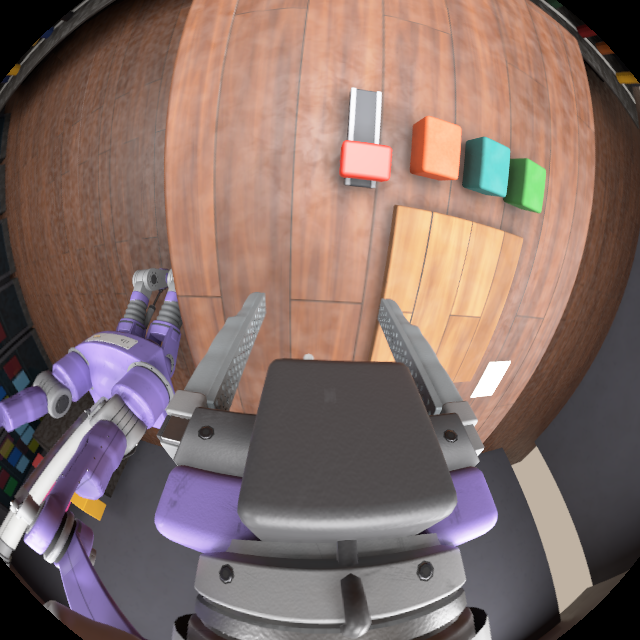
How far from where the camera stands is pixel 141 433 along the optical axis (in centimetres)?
39.8

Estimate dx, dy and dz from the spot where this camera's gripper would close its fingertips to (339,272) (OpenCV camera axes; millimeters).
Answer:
(31, -70, 231)

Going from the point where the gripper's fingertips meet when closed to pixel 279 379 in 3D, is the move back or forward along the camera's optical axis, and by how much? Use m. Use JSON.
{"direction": "back", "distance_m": 0.124}

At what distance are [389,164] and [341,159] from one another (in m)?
0.062

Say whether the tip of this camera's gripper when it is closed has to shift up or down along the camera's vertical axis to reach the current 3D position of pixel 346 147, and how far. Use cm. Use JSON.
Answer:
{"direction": "up", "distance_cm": 20.4}

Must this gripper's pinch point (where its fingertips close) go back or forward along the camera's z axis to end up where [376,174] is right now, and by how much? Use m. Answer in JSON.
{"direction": "forward", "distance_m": 0.091}

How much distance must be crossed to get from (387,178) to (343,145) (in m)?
0.070

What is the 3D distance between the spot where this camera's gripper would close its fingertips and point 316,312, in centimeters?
26.8

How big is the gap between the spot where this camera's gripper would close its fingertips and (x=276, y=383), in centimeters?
12.7

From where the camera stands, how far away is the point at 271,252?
0.381 m

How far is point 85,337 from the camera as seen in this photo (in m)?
1.481

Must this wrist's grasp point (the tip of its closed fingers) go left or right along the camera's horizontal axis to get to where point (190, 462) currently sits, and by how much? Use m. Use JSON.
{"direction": "left", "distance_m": 0.033}

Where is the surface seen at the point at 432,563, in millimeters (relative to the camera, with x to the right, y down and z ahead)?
(19, 40, 22)

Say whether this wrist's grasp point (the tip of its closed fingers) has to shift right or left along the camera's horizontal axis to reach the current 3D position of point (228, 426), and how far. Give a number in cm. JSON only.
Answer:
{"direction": "left", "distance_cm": 2.7}

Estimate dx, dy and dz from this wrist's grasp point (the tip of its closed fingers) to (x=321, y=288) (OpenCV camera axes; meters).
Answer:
(0.000, -0.045, 0.245)

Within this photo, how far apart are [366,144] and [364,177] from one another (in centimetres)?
4.5

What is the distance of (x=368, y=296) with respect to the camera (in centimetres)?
42.1

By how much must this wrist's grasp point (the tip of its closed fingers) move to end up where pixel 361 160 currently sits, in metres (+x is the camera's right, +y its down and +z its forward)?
(0.050, -0.189, 0.083)

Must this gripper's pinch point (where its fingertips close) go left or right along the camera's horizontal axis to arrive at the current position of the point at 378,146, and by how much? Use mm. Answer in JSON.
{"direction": "right", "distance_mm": 71}

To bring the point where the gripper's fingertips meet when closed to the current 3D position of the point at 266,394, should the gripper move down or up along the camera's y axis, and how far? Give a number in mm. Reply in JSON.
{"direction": "down", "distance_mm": 23}
